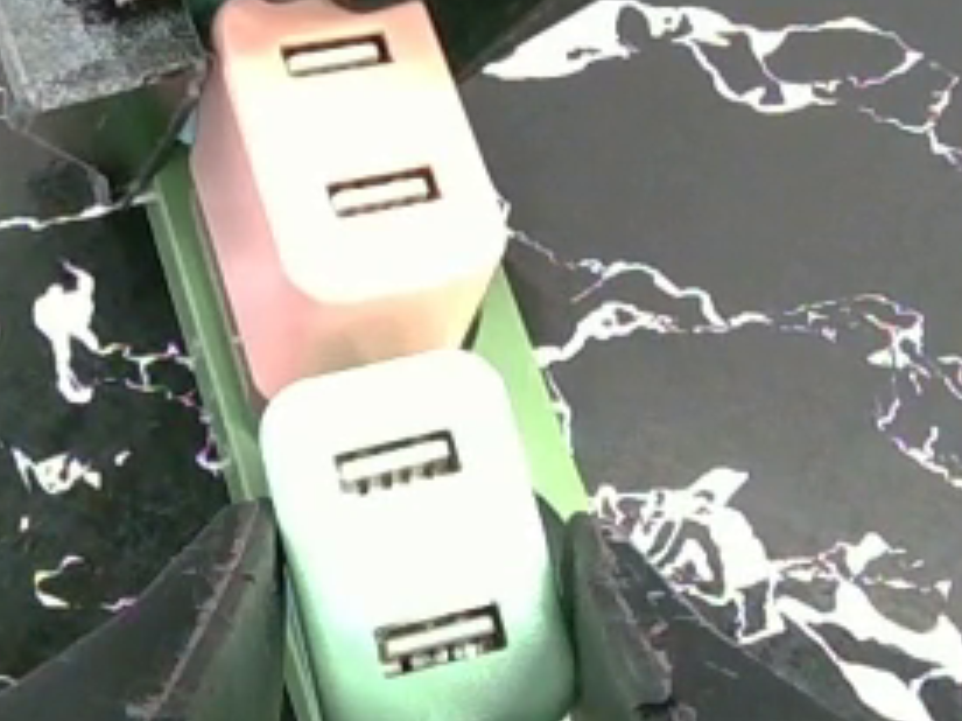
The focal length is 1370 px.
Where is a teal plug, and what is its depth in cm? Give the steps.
Location: (397, 456)
Endpoints: (295, 589), (545, 533)
Size in pixels = sqrt((545 - 295)**2 + (589 - 533)**2) = 256 px
Actual size ~ 2.5 cm
Depth = focal length * actual size / size in pixels = 1370 * 2.5 / 256 = 13.4 cm
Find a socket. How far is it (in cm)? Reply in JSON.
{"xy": [351, 211], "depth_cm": 14.3}
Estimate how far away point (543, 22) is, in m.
0.196
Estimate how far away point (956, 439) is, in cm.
23.3
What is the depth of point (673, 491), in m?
0.223
